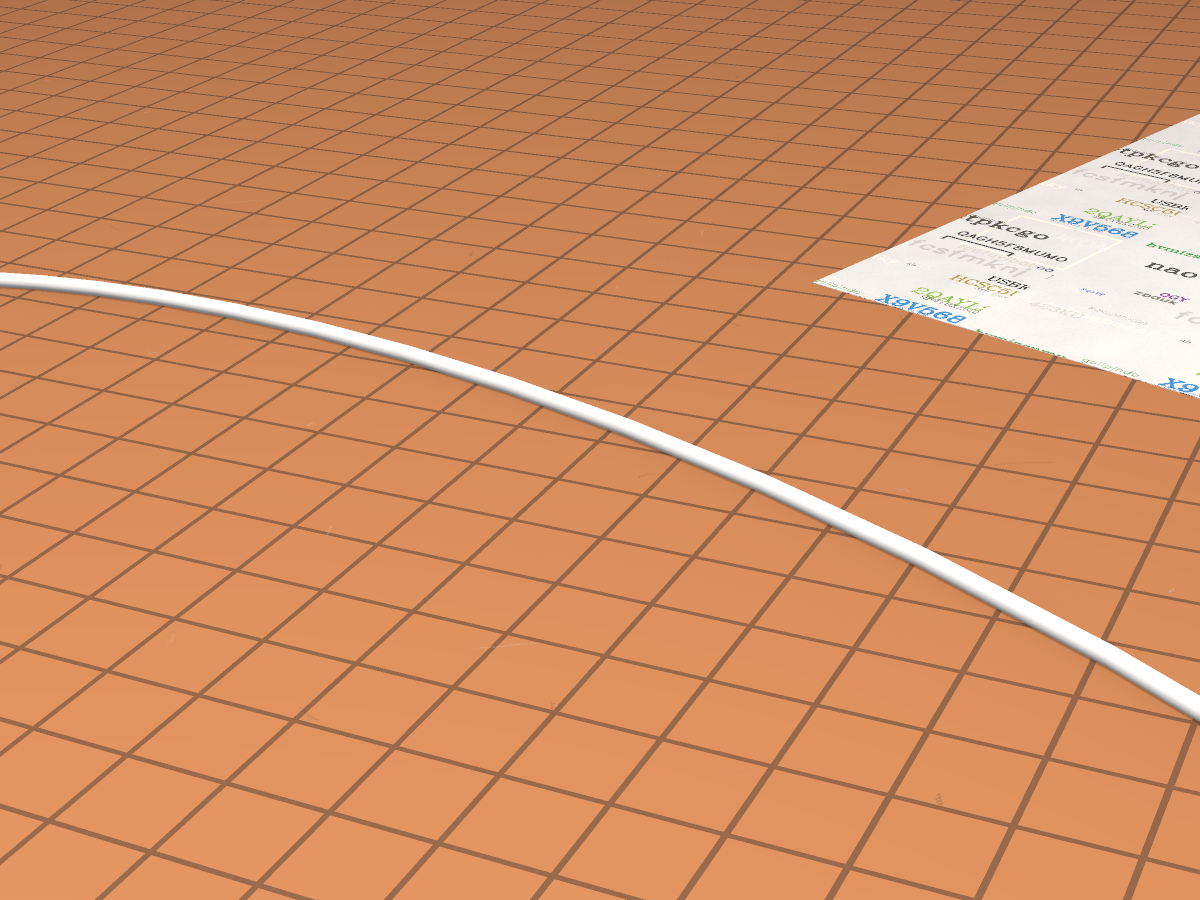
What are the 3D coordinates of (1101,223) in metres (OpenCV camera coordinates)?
(0.152, -0.069, 0.609)

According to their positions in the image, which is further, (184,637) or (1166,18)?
(1166,18)

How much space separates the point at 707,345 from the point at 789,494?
0.314ft

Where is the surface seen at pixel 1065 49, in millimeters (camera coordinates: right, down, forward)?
(184, -158, 793)

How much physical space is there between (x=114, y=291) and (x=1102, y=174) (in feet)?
1.03

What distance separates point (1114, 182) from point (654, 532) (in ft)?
0.91

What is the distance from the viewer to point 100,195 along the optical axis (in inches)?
26.00

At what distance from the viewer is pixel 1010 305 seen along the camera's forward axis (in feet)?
1.81

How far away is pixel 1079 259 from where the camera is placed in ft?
1.91

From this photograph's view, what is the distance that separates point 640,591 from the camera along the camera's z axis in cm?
41.6

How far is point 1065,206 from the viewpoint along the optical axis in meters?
0.62

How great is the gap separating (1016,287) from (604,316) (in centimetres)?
11.7

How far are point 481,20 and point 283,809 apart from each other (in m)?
0.57

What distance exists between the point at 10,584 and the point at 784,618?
0.537 ft

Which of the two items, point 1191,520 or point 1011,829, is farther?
point 1191,520

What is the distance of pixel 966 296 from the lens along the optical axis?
559 millimetres

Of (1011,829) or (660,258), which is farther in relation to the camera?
(660,258)

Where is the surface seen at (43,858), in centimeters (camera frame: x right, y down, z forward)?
(-9.4, 6.9, 34.0)

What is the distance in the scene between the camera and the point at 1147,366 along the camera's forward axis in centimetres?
51.2

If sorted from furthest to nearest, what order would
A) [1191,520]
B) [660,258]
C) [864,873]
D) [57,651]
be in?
[660,258], [1191,520], [57,651], [864,873]

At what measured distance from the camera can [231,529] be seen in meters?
0.45

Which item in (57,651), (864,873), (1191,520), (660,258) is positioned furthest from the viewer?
(660,258)

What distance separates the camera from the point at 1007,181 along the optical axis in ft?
2.13
